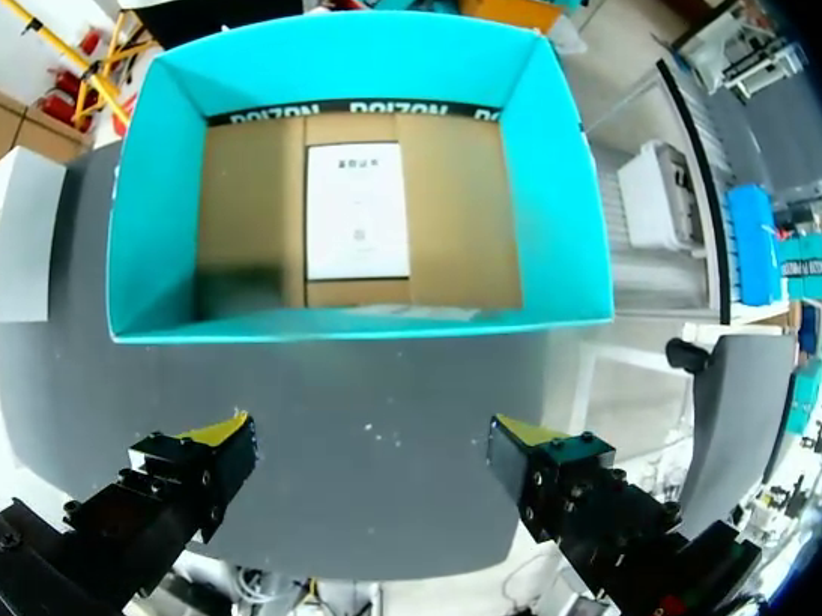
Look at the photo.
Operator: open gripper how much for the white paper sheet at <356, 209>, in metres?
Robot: 0.114 metres
